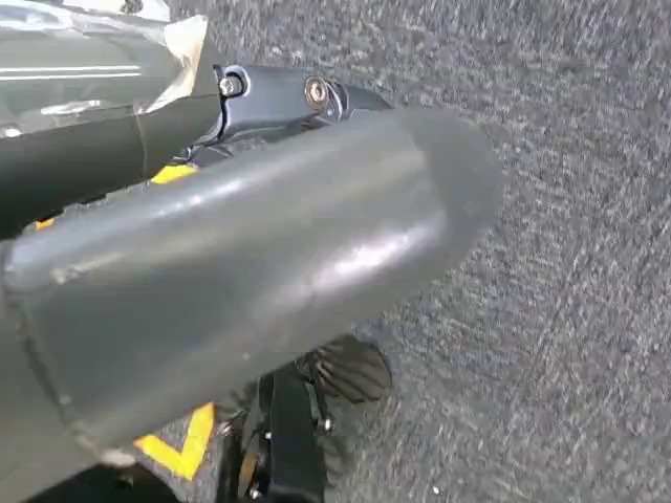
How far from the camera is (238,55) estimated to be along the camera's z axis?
56.3 centimetres

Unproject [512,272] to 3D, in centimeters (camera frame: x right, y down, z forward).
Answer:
(19.7, 2.4, 52.0)

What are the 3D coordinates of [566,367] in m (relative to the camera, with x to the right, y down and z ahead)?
(0.259, 0.131, 0.523)

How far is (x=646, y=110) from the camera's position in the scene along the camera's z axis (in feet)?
1.50

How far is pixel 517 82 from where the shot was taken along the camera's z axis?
18.98 inches

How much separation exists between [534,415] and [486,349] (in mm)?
95

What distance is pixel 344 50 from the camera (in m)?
0.52

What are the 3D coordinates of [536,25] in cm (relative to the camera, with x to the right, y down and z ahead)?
(20.1, -22.8, 46.8)

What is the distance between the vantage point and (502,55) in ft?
1.58

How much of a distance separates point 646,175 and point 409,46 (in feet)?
0.90

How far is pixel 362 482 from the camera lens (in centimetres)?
62.7

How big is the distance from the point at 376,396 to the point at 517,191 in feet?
0.99

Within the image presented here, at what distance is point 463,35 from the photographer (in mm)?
487

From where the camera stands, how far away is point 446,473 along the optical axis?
1.928 feet

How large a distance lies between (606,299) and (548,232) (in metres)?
0.09

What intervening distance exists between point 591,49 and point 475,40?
110mm

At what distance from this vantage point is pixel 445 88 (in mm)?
502

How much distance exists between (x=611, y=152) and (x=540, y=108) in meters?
0.08
